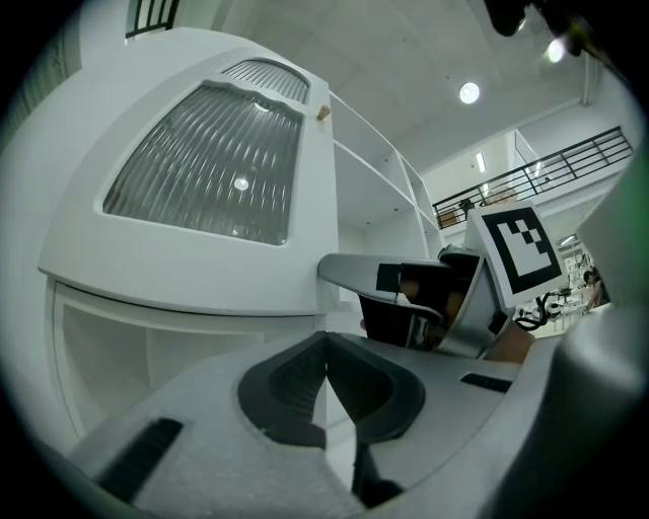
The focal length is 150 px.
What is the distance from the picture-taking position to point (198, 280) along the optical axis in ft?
0.305

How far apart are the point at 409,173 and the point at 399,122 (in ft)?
15.830

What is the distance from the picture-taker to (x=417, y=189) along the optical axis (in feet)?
2.480

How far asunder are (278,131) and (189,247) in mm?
197

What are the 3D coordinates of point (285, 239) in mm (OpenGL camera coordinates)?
(-38, 16, -148)

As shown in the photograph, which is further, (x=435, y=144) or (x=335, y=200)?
(x=435, y=144)

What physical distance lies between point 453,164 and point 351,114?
17.523 ft

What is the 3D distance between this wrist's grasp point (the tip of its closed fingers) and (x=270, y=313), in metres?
0.060

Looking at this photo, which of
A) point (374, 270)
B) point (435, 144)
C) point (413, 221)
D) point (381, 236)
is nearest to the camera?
point (374, 270)

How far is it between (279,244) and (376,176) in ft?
1.158

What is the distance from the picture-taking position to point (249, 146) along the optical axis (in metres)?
0.151

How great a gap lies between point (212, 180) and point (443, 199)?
5467mm

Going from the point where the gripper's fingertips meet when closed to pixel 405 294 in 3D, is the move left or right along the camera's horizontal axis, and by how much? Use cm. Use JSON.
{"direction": "right", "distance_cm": 4.8}

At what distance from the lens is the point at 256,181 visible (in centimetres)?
14.8

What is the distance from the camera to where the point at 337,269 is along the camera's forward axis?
0.135 m

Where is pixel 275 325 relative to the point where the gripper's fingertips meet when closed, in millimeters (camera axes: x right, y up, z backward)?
(-53, -12, -22)

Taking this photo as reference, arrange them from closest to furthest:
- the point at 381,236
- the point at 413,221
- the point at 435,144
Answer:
1. the point at 413,221
2. the point at 381,236
3. the point at 435,144

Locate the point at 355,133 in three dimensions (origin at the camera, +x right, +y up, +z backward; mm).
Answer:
(126, 495, -514)

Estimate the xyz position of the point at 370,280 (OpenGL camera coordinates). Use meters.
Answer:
(0.035, -0.018, -0.111)

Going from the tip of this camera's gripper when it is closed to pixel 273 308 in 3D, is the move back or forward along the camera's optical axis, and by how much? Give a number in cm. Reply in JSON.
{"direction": "forward", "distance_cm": 2.1}

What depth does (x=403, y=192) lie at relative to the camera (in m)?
0.523

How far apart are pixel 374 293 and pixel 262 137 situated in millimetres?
225

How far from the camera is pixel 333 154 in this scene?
21.8 cm

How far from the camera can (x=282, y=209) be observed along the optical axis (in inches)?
6.20

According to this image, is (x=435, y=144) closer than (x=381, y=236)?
No

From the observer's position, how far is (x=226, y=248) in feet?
0.362

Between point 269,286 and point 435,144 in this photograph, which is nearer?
point 269,286
